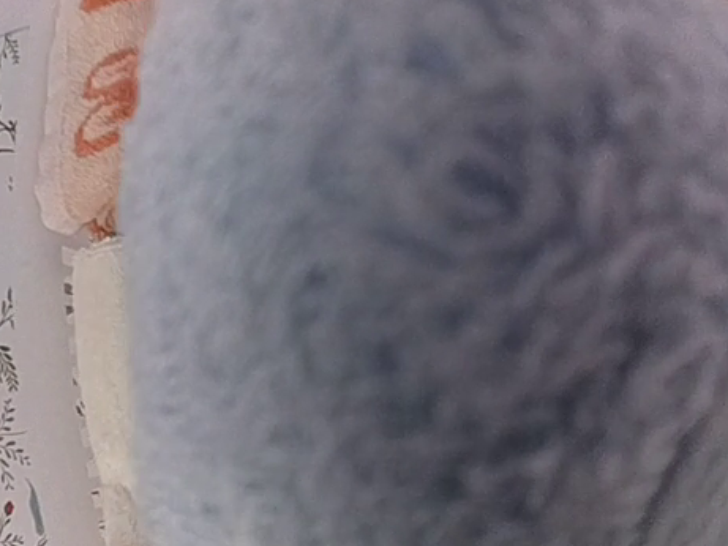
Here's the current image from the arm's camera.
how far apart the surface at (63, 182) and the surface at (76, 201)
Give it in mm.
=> 8mm
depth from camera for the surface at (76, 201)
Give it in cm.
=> 14.9cm
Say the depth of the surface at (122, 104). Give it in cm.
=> 14.8cm
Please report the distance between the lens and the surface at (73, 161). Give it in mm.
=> 148mm
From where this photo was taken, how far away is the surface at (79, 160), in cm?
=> 14.8cm
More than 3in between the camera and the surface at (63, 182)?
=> yes
